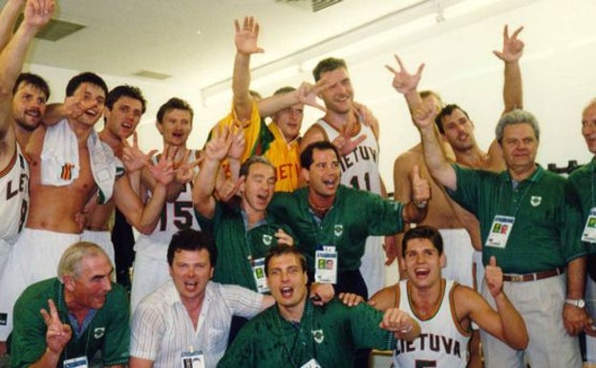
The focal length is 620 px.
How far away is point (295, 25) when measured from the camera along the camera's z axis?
8.41 metres

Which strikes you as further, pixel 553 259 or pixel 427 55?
pixel 427 55

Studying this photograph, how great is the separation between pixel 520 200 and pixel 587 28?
3552 millimetres

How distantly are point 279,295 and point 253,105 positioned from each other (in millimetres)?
1542

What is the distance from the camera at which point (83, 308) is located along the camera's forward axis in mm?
3475

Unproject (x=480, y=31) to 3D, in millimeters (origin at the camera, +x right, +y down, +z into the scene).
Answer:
(2187, -1827, 7387)

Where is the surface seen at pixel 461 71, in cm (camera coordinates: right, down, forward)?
(201, -139, 759)

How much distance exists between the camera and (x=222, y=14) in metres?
7.87

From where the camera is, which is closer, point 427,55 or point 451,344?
point 451,344

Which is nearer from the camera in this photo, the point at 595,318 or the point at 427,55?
the point at 595,318

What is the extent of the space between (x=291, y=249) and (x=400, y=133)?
5.29 meters

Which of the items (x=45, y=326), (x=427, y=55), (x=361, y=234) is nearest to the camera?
(x=45, y=326)

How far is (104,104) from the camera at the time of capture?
15.0 feet

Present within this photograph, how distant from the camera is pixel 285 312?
3.48 m

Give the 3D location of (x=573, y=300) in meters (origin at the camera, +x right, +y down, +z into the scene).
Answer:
(1.61, 0.68, 3.61)

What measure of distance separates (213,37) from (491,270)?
249 inches

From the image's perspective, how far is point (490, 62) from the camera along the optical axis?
730cm

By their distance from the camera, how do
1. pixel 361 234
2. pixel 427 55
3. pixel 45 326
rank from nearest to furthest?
pixel 45 326 < pixel 361 234 < pixel 427 55

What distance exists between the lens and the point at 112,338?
355cm

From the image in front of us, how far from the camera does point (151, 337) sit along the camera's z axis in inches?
137

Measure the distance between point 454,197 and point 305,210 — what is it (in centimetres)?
96

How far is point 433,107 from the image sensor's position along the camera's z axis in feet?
12.5

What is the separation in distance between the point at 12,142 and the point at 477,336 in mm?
3363
